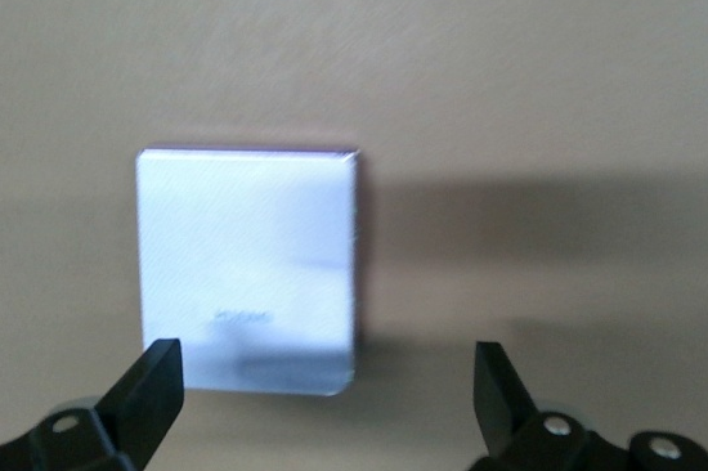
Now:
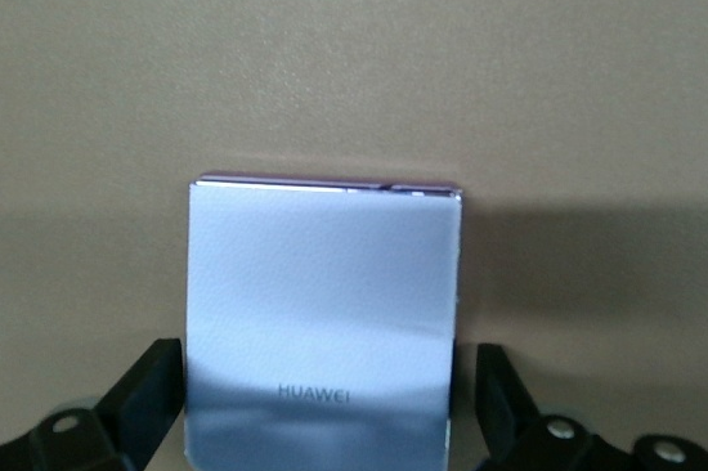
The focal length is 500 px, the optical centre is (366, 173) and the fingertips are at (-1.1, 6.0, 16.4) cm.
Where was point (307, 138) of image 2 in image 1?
[234, 113]
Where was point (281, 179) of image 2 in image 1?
[210, 147]
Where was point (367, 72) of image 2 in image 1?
[282, 56]
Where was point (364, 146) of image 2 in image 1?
[281, 118]
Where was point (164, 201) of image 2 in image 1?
[117, 173]
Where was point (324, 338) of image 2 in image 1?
[251, 277]
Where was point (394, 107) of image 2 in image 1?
[305, 85]
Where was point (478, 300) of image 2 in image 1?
[378, 248]
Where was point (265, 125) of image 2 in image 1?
[200, 103]
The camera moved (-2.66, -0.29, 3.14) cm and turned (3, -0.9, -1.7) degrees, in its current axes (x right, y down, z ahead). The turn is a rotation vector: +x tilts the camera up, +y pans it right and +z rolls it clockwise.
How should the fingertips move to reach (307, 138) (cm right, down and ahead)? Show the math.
Match in image 1: (234, 113)
Lens distortion: small
With the camera's turn undone = (234, 113) rotated by (-3, 0.9, 1.7) degrees = (244, 136)
Parallax in x = 244 - 307 = -63 px
Pixels from centre = 244 - 366 = -122 px
Depth = (focal length × move right - pixels from centre × move ahead) / parallax = (500 × (-2.66) - (-122) × 3.14) / (-63) = (-1330 - (-383.08)) / (-63) = -946.92 / (-63) = 15.0 cm
Right of the camera = (x - centre x) × depth / focal length = (307 - 366) × 15.0 / 500 = -1.8 cm
Down from the camera = (y - centre y) × depth / focal length = (138 - 173) × 15.0 / 500 = -1.1 cm
From the fingertips = (right, down, depth) - fingertips = (-1.8, -1.1, 15.0) - (-1.1, 6.0, 16.4) = (-0.7, -7.1, -1.4) cm
Would the fingertips close on that exact spot? no
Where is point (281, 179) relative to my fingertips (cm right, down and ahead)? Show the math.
Match in image 1: (210, 147)
Lens distortion: small
With the camera's turn undone = (210, 147) rotated by (-3, 0.9, 1.7) degrees = (219, 169)
Parallax in x = 219 - 281 = -62 px
Pixels from centre = 219 - 366 = -147 px
Depth = (focal length × move right - pixels from centre × move ahead) / parallax = (500 × (-2.66) - (-147) × 3.14) / (-62) = (-1330 - (-461.58)) / (-62) = -868.42 / (-62) = 14.0 cm
Right of the camera = (x - centre x) × depth / focal length = (281 - 366) × 14.0 / 500 = -2.4 cm
Down from the camera = (y - centre y) × depth / focal length = (179 - 173) × 14.0 / 500 = 0.2 cm
From the fingertips = (right, down, depth) - fingertips = (-2.4, 0.2, 14.0) - (-1.1, 6.0, 16.4) = (-1.3, -5.8, -2.4) cm
Would the fingertips close on that exact spot? no
